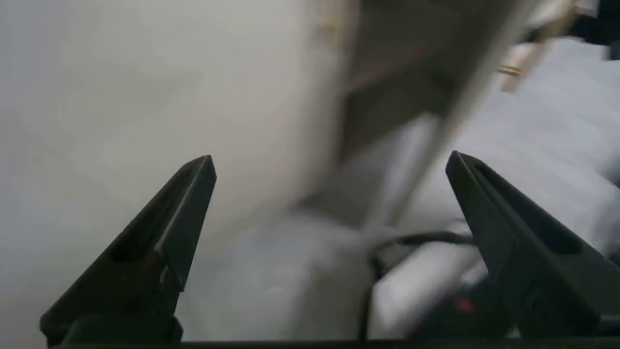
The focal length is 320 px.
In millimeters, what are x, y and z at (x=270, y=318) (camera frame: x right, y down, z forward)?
(-100, 364, 823)

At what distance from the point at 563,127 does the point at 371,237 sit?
0.791 metres

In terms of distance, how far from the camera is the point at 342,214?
95.3 cm

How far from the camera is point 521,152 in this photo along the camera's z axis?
1040mm

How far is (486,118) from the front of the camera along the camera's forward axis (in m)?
1.082

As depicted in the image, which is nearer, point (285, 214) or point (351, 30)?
point (351, 30)

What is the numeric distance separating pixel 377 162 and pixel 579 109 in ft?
2.534

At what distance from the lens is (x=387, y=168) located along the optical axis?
1028 millimetres

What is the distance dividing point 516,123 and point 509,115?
37mm

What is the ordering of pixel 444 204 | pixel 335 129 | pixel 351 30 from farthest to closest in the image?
1. pixel 444 204
2. pixel 335 129
3. pixel 351 30

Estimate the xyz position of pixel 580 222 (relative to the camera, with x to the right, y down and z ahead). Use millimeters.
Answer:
(818, 132, 944)

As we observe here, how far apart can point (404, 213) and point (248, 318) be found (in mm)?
537

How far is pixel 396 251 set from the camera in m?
0.918

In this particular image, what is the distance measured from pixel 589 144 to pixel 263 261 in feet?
3.737

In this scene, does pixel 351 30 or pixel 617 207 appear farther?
pixel 617 207

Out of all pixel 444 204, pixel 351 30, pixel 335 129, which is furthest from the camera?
pixel 444 204

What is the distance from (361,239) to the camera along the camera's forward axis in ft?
3.039

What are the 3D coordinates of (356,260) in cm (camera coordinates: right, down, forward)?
(13.6, 23.2, 90.2)

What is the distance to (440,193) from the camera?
100.0cm

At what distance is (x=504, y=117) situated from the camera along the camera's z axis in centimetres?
108.9

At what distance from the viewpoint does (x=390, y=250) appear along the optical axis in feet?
3.010

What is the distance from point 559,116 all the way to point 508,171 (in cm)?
32.6

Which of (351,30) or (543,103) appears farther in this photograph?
(543,103)
